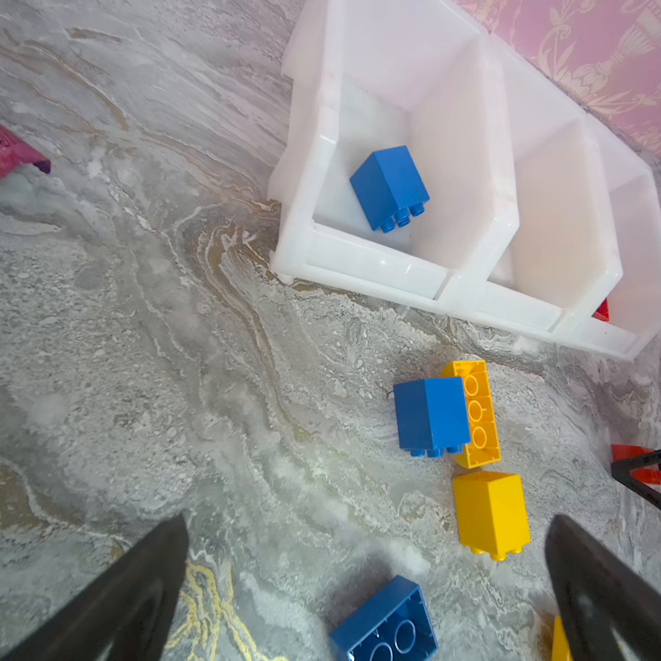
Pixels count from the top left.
The segment joining the yellow cube at column 489, row 497 and the blue brick at column 431, row 400 has a length of 3 inches.
The blue brick at column 431, row 400 appears at a camera distance of 9 inches.
